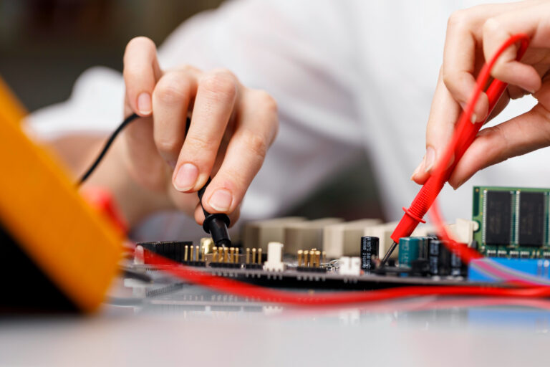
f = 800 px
Question: Which is closer to where the photo was taken from, the integrated circuit chip near x=498, y=217 or the beige connector block near x=266, y=231? Tell me briefly.
Answer: Going with the integrated circuit chip.

Question: Estimate depth: the red multimeter probe near x=455, y=145. Tell me briefly.
Answer: That's 13 inches.

Question: Distance from the integrated circuit chip near x=498, y=217 to the beige connector block near x=266, y=231? Tell me briefly.
Answer: That's roughly 5 inches.

